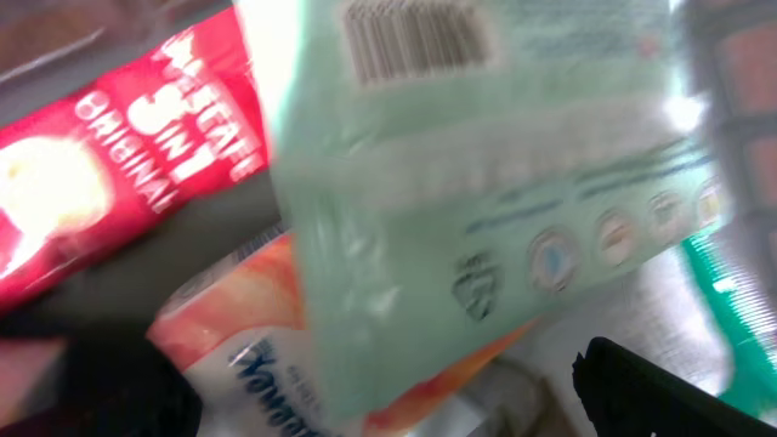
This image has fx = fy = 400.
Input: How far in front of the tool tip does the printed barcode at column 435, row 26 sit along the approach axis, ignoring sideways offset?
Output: Approximately 2.5 centimetres
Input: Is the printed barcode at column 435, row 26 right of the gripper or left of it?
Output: Right
